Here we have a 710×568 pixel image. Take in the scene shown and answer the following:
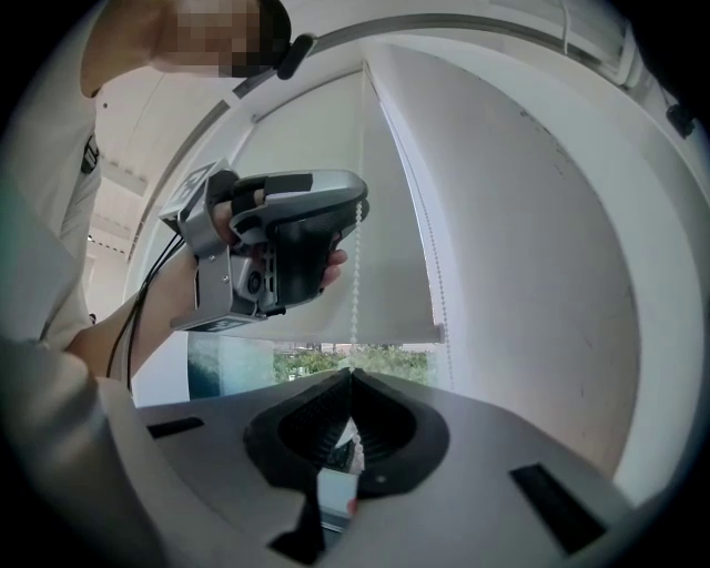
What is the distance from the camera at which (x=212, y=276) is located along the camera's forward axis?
105 millimetres

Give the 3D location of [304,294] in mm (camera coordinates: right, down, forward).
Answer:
(-47, 8, 151)

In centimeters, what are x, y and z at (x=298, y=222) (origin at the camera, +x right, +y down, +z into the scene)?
(-4.6, -5.3, 13.0)

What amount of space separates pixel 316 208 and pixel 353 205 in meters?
0.031

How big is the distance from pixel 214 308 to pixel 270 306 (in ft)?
0.159

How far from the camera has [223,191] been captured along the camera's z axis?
0.338 feet

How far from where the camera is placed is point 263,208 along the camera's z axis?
11.1 centimetres

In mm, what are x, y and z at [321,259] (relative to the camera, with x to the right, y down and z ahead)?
(-31, -24, 148)

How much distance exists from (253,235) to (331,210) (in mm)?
70

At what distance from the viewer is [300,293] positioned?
15.0 centimetres

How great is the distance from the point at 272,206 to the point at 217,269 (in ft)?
0.203

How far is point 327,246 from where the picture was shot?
146mm

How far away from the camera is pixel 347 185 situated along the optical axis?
11.7 centimetres

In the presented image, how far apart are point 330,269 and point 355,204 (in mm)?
63

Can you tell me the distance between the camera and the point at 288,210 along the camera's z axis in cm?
11.6

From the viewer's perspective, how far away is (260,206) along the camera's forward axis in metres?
0.111

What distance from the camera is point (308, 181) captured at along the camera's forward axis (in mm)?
111
